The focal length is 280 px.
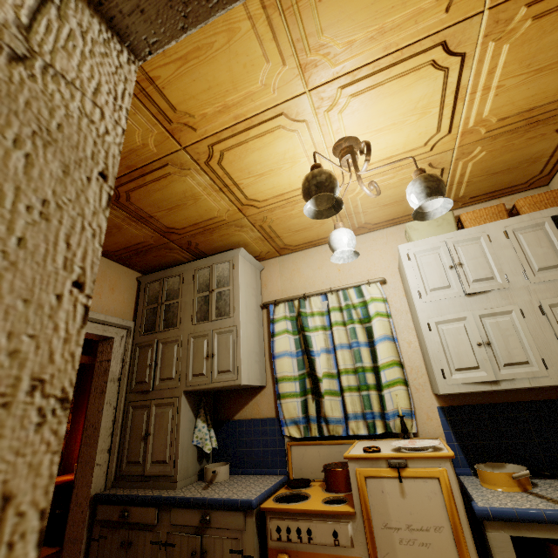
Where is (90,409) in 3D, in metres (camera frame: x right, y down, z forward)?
(-1.79, 1.23, 2.64)

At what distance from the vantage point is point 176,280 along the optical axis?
3.04 m

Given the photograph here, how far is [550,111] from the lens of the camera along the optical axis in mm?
1750

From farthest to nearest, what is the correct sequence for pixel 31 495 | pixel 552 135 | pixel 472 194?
pixel 472 194, pixel 552 135, pixel 31 495

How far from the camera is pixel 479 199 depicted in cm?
253

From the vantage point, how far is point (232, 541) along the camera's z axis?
182 cm

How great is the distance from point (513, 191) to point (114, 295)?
13.0 feet

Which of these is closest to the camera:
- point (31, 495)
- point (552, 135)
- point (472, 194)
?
point (31, 495)

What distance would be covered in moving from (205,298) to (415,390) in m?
2.05

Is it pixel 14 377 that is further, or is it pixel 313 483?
pixel 313 483

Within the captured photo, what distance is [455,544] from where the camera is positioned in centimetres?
144

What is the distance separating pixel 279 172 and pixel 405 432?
2.11m

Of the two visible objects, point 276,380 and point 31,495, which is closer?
point 31,495

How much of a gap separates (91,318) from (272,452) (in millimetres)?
2082

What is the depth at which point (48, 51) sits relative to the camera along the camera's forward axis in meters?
0.43

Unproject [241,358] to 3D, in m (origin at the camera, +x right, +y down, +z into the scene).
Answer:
(-0.32, 0.69, 2.42)

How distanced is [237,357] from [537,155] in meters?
2.82

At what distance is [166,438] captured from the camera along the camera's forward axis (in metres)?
2.41

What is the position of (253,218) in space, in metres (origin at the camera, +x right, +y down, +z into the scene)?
(-0.23, -0.55, 2.53)

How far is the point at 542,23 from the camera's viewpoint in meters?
1.32

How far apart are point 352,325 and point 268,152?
1.63 m

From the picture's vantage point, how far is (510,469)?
181 cm

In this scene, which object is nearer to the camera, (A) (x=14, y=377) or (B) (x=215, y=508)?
(A) (x=14, y=377)
